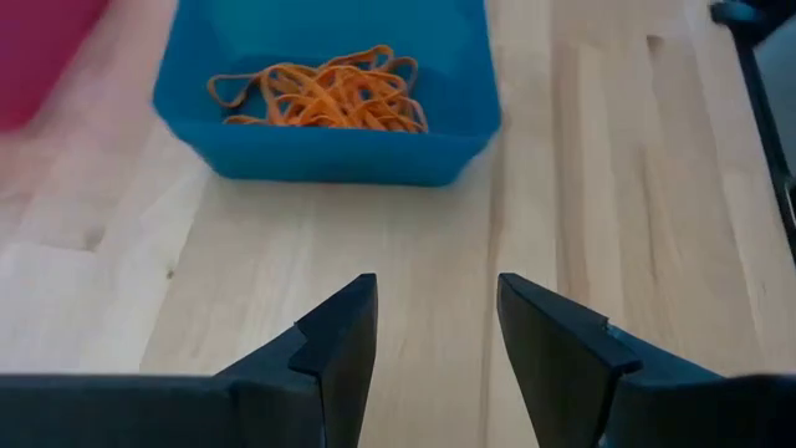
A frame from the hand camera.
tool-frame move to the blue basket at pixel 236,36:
left 13 cm, up 9 cm, forward 22 cm
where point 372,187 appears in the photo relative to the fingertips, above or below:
above
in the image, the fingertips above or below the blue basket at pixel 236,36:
below
